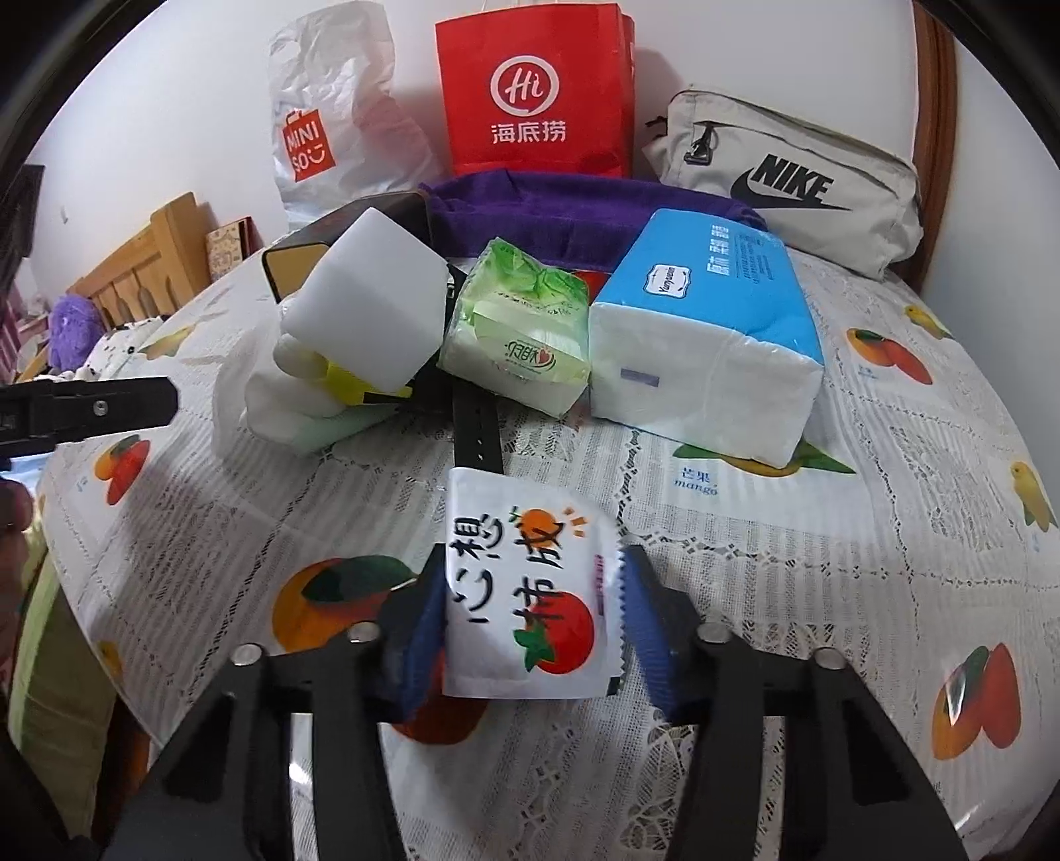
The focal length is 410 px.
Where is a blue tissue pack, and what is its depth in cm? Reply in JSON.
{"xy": [704, 348], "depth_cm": 12.9}
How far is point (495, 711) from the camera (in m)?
0.096
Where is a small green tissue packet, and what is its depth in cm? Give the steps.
Location: (517, 336)
Edge pixels: (459, 299), (587, 353)
Span in pixels = √((587 − 459)² + (353 − 299)²) = 139 px
True span ≈ 5.3 cm
Depth = focal length × true span / span in pixels = 410 × 5.3 / 139 = 15.6 cm
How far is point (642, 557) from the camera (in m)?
0.109
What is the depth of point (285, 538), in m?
0.134
